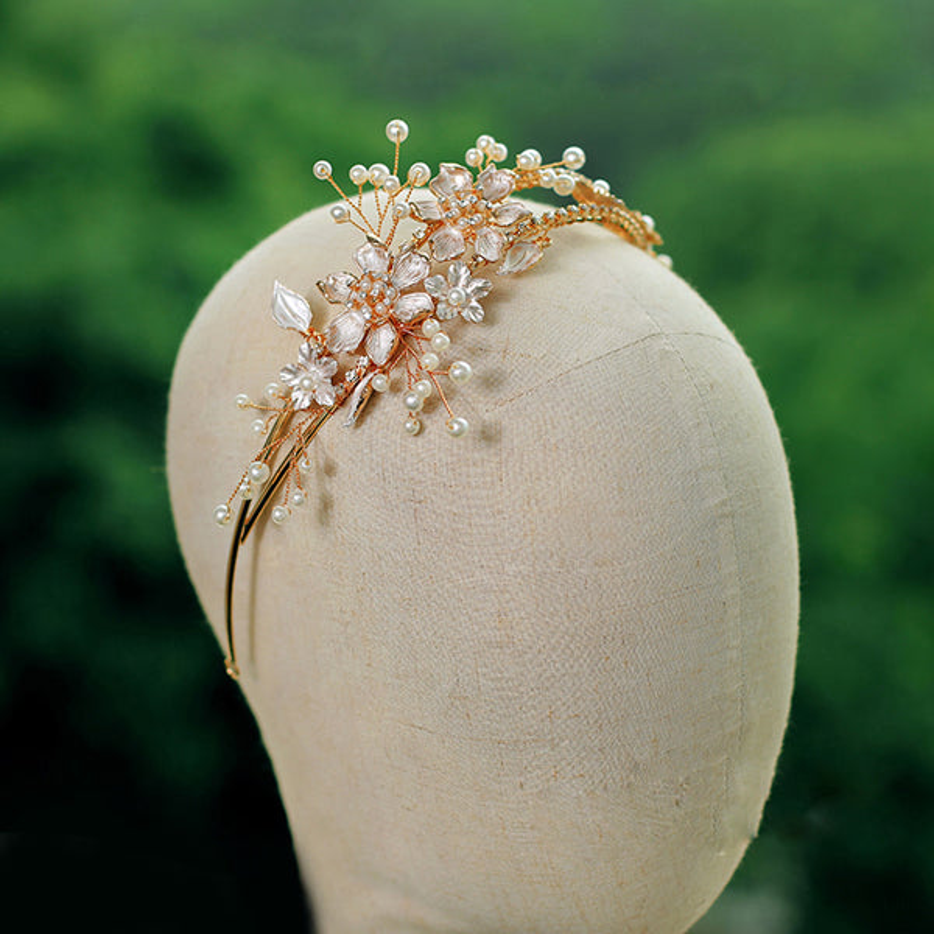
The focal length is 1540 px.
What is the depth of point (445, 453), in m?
0.42
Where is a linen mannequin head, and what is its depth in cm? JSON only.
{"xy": [511, 603], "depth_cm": 41.5}
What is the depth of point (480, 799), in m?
0.43
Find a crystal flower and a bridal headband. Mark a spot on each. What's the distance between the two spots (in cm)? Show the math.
Crystal flower: at (375, 301), depth ≈ 43.1 cm
Bridal headband: at (407, 307), depth ≈ 42.6 cm
Difference in the image plane ≈ 0.9 cm
Depth difference = 43.1 - 42.6 = 0.5 cm
Straight-line distance = sqrt(difference in the image plane^2 + depth difference^2) = sqrt(0.9^2 + 0.5^2) = 1.0 cm
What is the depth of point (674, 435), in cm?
42.0
